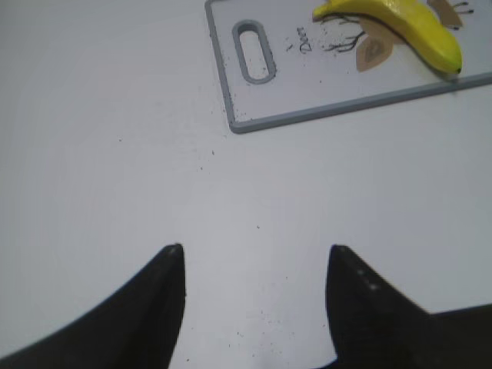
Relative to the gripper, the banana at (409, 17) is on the right.
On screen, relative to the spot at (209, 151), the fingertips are lower.
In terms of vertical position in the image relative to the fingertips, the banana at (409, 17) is further up.
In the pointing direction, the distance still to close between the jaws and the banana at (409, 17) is 37.0 cm.
